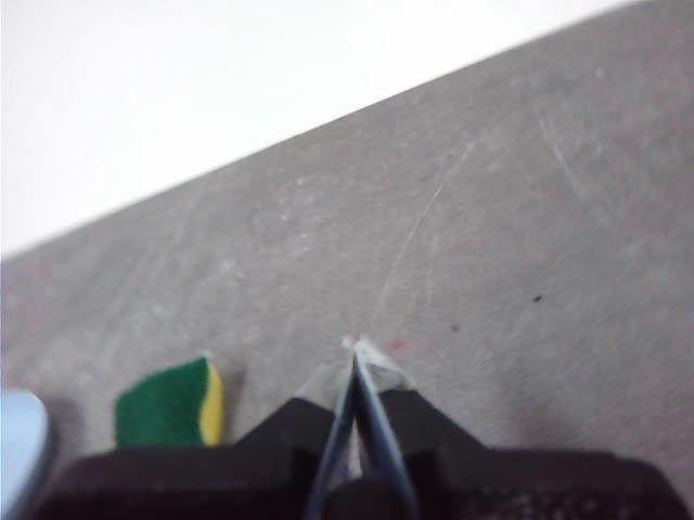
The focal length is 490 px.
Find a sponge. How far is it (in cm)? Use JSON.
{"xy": [171, 404], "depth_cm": 29.3}
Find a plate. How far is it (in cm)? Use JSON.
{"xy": [20, 444], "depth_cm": 37.1}
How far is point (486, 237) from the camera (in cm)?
36.4
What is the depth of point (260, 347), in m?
0.362
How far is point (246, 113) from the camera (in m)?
0.743
